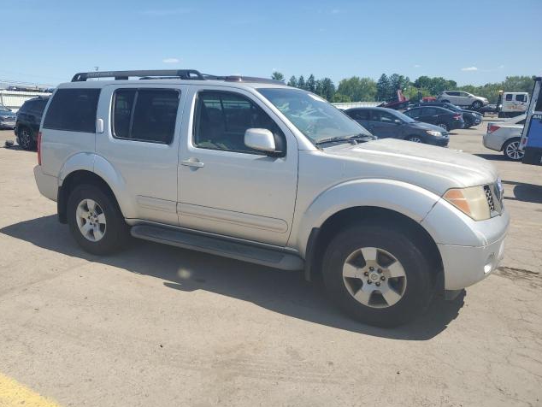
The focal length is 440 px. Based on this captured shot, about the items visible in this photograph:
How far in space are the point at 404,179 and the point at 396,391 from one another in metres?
1.47

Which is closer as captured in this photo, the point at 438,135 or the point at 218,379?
the point at 218,379

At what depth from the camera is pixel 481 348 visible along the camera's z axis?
320 centimetres

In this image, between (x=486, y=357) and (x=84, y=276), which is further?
(x=84, y=276)

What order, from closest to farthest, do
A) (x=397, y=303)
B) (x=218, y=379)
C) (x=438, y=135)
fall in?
(x=218, y=379)
(x=397, y=303)
(x=438, y=135)

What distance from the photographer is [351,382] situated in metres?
2.79

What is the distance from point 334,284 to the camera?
3539mm

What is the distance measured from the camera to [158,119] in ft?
14.3

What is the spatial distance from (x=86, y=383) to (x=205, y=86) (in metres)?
2.73

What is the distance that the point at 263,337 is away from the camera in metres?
3.30

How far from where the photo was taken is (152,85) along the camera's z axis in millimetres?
4462

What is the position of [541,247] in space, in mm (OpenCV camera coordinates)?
(3410, 555, 5484)

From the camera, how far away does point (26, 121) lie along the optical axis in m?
14.1

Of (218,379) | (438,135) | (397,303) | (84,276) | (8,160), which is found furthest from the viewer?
(438,135)

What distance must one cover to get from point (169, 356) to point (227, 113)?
7.28 feet

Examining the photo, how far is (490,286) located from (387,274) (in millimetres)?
1612

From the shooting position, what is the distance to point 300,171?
11.8 feet

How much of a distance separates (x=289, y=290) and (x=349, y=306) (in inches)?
32.0

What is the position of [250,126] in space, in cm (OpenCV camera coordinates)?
(-18, -70, 396)

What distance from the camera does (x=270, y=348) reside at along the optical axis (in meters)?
3.15

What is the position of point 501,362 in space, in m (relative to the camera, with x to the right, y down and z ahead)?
(1.61, 1.11, 3.03)

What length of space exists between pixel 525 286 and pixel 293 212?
99.5 inches

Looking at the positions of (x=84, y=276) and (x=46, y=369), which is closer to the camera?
(x=46, y=369)
